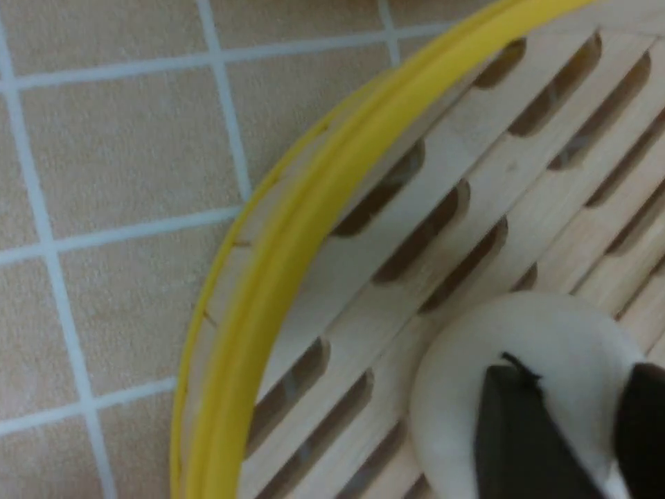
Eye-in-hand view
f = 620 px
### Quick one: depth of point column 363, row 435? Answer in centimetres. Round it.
14 centimetres.

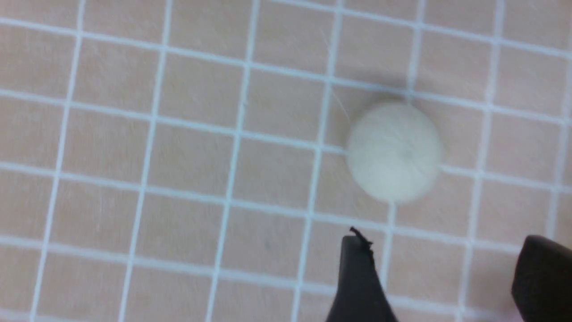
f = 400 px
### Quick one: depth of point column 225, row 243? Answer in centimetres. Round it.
23 centimetres.

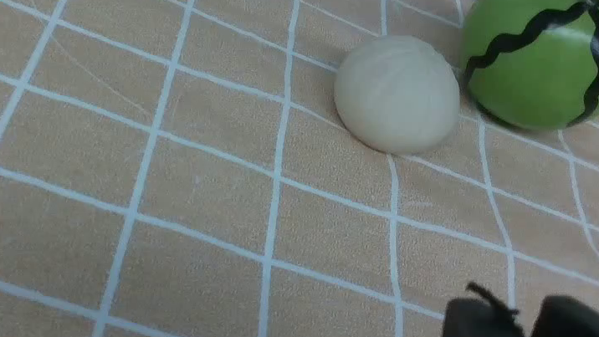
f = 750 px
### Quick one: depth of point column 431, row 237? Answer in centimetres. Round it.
29 centimetres.

